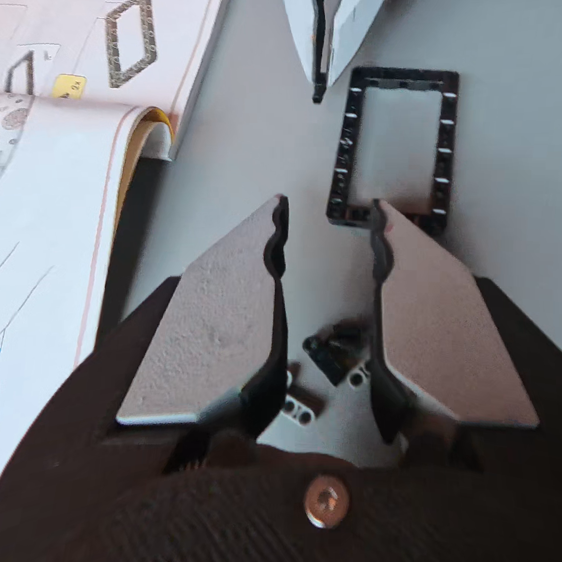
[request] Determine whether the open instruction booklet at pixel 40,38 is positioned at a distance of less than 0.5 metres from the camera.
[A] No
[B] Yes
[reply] B
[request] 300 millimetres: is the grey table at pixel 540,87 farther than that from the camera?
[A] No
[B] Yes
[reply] A
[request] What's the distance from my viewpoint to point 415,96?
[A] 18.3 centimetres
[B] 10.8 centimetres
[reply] A
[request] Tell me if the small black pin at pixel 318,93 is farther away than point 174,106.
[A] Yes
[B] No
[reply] B
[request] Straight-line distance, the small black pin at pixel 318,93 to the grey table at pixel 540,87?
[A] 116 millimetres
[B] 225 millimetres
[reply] A
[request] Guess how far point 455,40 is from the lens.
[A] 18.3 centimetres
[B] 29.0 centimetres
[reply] A
